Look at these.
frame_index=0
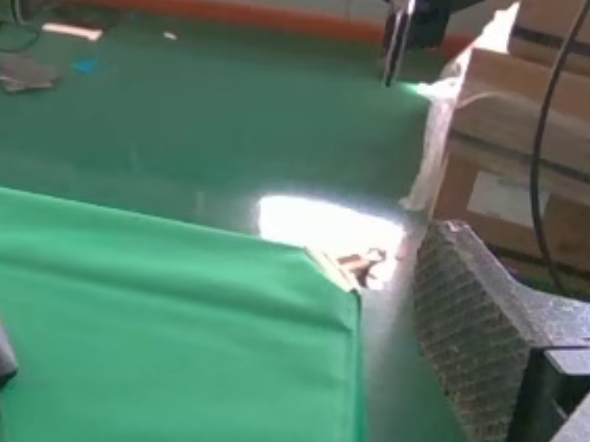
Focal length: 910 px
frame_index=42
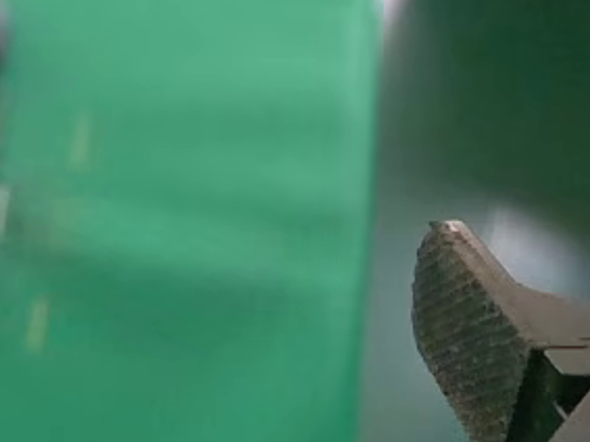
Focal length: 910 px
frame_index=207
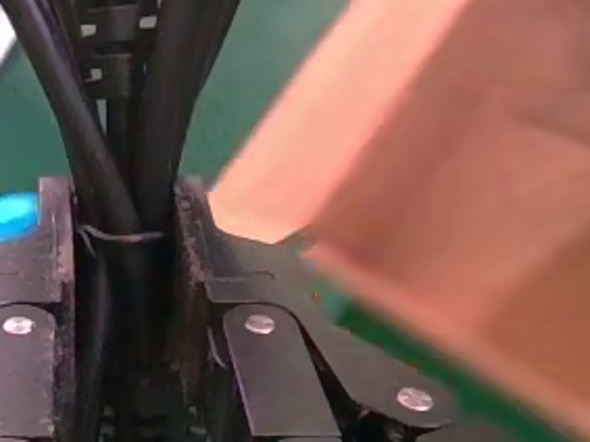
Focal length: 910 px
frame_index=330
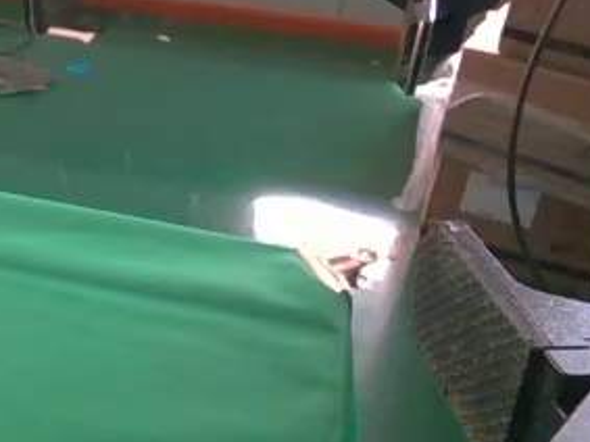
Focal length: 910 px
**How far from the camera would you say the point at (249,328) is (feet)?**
2.6 feet.

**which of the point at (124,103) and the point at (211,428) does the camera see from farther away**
The point at (124,103).

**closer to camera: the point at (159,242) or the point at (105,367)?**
The point at (105,367).

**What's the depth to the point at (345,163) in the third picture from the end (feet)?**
2.0 feet.

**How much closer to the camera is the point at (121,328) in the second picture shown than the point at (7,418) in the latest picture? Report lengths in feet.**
0.5 feet.

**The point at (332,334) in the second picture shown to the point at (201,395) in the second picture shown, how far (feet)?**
0.3 feet.

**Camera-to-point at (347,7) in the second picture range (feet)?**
2.3 feet.

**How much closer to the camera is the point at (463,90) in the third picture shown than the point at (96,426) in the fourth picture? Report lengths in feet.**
0.9 feet.

